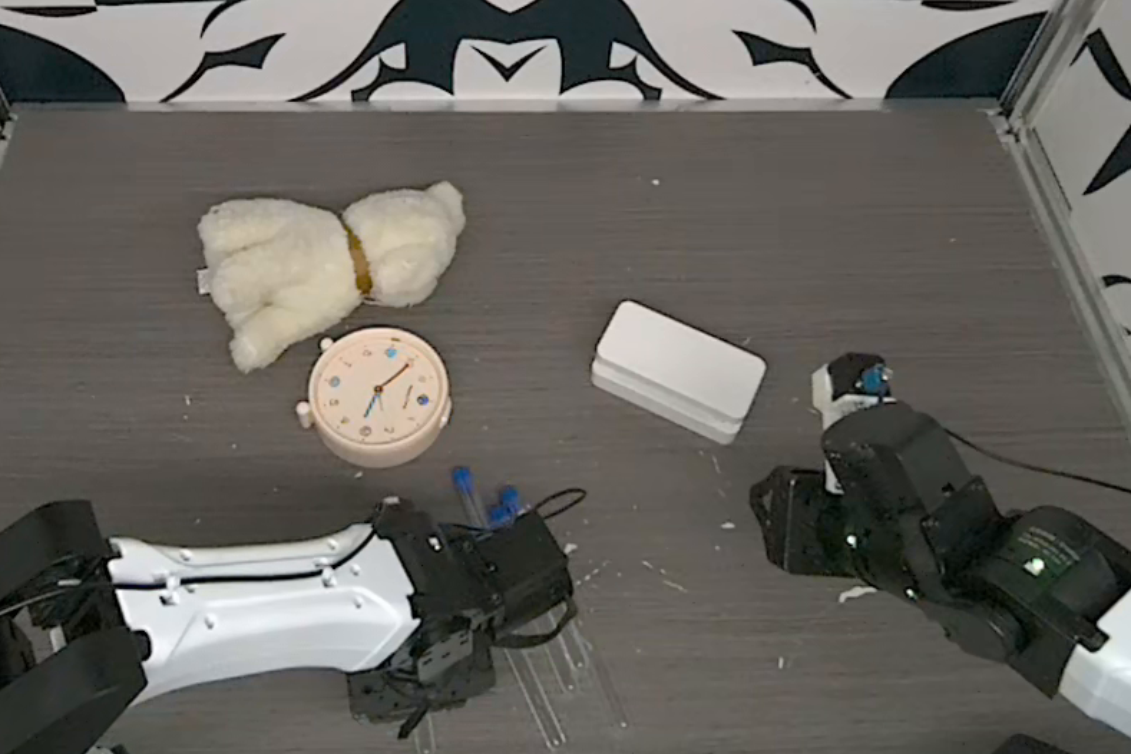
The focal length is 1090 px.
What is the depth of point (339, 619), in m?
0.546
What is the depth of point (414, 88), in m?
1.266
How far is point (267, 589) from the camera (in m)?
0.523
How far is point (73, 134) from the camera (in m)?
1.220
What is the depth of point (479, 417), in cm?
98.6
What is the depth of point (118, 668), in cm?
43.8
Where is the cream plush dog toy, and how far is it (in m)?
(278, 271), 0.965 m
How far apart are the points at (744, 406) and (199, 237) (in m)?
0.504
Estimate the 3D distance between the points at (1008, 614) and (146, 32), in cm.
97.9
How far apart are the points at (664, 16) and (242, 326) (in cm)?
56.2
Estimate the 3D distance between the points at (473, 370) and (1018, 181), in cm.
66.9
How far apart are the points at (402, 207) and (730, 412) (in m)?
0.348
